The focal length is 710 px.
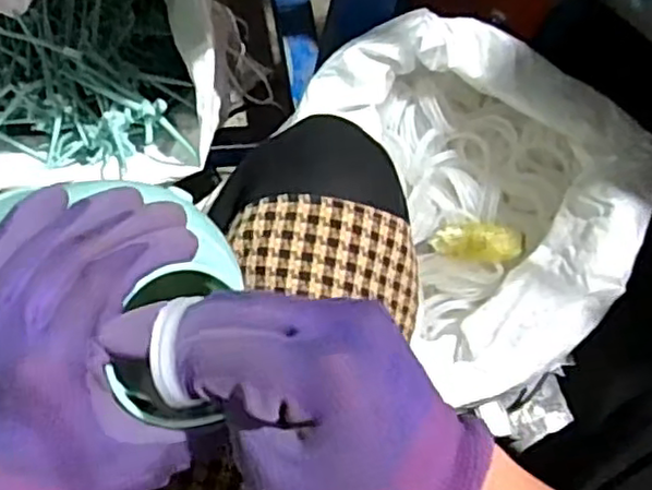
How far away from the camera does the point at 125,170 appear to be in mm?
740

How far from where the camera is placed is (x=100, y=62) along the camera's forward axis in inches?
32.23

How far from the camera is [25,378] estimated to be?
0.261 metres

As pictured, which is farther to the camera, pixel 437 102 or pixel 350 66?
pixel 437 102

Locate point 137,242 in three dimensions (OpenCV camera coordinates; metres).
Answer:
(-0.080, -0.001, 0.293)

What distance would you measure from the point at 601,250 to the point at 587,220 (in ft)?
0.104

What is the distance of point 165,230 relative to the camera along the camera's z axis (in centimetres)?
30.5

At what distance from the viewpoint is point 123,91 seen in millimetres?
820

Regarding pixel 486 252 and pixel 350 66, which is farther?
pixel 486 252

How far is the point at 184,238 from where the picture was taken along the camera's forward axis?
31.5 centimetres

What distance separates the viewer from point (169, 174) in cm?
77.4

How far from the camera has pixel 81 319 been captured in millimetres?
275

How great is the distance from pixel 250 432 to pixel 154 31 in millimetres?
864

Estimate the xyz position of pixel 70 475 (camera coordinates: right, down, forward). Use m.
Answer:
(-0.103, 0.092, 0.279)

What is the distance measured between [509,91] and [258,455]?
0.587 m

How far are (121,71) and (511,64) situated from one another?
0.453m

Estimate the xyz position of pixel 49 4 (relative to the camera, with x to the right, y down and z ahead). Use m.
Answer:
(-0.383, -0.332, 0.919)

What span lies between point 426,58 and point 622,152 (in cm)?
20.3

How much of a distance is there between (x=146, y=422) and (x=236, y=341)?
3.03 inches

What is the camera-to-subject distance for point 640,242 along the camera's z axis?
27.28 inches
